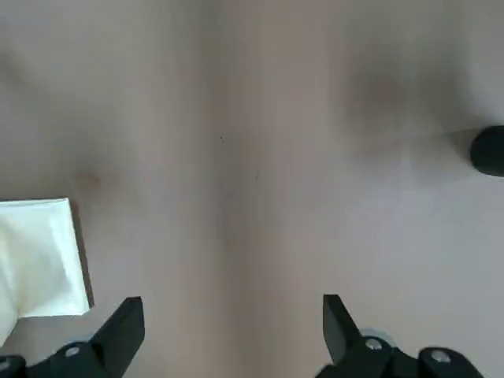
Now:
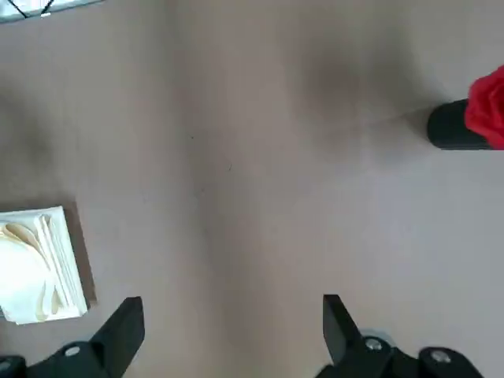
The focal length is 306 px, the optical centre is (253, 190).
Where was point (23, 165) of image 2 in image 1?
[28, 149]
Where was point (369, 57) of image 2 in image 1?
[421, 68]
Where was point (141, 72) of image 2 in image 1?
[169, 59]
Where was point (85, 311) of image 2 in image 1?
[86, 309]
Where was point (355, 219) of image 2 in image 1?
[383, 238]
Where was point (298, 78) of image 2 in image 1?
[342, 83]
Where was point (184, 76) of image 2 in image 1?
[217, 68]
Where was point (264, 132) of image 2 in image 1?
[298, 138]
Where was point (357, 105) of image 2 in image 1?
[402, 118]
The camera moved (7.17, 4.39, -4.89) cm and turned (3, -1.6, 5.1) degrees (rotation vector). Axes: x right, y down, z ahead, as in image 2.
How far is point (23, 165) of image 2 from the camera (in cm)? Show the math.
Match in image 1: (28, 149)
Lens distortion: small
With the camera's turn undone = (28, 149) rotated by (-3, 1.6, -5.1) degrees = (40, 185)
Parallax in y = 185 − 165 = 20 px
Pixels from centre = 185 − 190 = -5 px
Depth = (focal length × move down − pixels from centre × move ahead) / parallax = (306 × 4.39 − (-5) × (-4.89)) / 20 = (1343.34 − 24.45) / 20 = 1318.89 / 20 = 65.9 cm
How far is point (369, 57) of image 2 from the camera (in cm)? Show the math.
Match in image 1: (421, 68)
Lens distortion: small
With the camera's turn undone = (421, 68) rotated by (-3, 1.6, -5.1) degrees = (418, 70)
Parallax in x = 418 − 369 = 49 px
Pixels from centre = 418 − 253 = 165 px
Depth = (focal length × move right − pixels from centre × move ahead) / parallax = (306 × 7.17 − 165 × (-4.89)) / 49 = (2194.02 − (-806.85)) / 49 = 3000.87 / 49 = 61.2 cm
